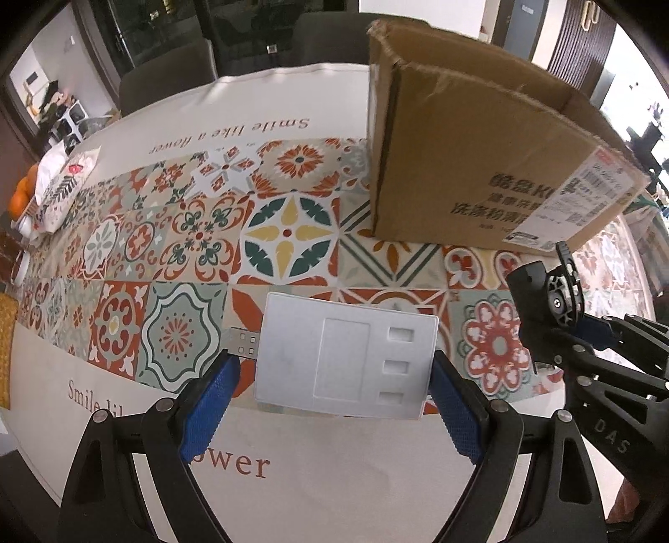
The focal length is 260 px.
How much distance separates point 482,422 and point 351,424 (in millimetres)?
118

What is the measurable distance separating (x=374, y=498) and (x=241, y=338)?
153 mm

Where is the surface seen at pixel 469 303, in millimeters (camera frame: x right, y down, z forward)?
(113, 16, 189)

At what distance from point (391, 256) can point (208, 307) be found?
0.159 meters

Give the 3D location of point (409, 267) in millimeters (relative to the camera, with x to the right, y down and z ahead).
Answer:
(64, -14, 204)

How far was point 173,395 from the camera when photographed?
169 millimetres

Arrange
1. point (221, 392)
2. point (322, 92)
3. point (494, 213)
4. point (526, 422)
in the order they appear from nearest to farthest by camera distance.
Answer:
point (526, 422), point (221, 392), point (494, 213), point (322, 92)

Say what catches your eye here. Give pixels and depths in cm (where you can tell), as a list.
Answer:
- open cardboard box (480,146): 10.6 cm
- yellow woven mat (6,346)
- flat silver hub (346,359): 10.1 cm
- printed white bag (62,183)
- USB plug (245,344): 10.3 cm
- patterned tile tablecloth (167,250): 22.3 cm

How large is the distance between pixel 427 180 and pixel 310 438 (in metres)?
0.187

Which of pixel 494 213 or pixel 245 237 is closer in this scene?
pixel 494 213

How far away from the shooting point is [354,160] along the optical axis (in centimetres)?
25.5

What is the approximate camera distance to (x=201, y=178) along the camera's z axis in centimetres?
25.9

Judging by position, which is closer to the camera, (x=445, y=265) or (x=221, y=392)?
(x=221, y=392)

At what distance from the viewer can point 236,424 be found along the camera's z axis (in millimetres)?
162

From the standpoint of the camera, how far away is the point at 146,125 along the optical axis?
0.354 meters

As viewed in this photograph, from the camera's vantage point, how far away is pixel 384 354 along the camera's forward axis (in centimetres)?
10.2

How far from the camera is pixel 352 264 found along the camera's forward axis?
0.207 m

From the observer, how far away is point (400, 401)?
0.328 ft
